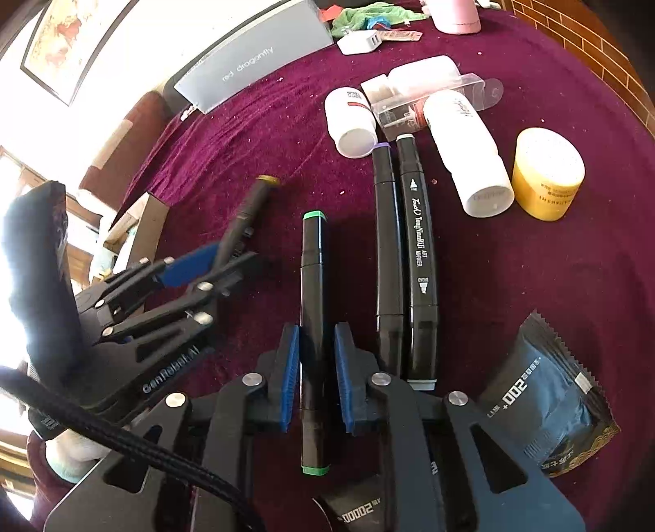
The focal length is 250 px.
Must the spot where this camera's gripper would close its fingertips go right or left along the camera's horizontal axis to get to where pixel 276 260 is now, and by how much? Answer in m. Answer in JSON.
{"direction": "left", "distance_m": 0.023}

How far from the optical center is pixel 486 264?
9.0 cm

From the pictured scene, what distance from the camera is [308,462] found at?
86 mm

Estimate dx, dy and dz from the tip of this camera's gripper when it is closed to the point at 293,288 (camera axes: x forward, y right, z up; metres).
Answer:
(0.005, -0.012, 0.026)

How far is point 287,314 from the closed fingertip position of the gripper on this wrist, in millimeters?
20

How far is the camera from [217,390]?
134 mm

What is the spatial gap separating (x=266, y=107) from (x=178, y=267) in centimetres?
21.2

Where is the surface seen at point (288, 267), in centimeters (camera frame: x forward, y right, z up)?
(14.1, -1.4, 0.1)

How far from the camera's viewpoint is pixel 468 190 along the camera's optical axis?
0.09 m

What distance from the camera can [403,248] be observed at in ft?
0.33

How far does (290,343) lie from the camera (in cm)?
9.4

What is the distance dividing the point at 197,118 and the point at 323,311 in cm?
45.7

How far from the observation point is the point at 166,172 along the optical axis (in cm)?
33.0

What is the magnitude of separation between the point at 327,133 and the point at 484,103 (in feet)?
0.39

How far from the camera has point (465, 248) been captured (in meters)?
0.10

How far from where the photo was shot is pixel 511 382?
68 millimetres

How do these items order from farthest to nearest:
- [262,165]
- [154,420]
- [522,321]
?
[262,165]
[522,321]
[154,420]

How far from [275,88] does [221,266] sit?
0.26 metres

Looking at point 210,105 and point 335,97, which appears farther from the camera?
point 210,105

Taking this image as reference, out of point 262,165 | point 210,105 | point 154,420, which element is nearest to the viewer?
point 154,420

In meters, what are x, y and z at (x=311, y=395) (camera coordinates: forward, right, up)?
(0.094, -0.001, -0.051)

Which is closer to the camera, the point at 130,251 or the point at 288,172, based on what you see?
the point at 288,172

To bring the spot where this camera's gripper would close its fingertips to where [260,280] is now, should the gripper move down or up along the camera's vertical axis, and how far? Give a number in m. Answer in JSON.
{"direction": "up", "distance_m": 0.030}

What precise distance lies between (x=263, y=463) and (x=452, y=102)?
0.21 m

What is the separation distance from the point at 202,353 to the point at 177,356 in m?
0.01

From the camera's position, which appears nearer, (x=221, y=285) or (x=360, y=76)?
(x=221, y=285)

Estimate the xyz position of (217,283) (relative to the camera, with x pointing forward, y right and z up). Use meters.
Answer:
(0.130, -0.053, -0.008)
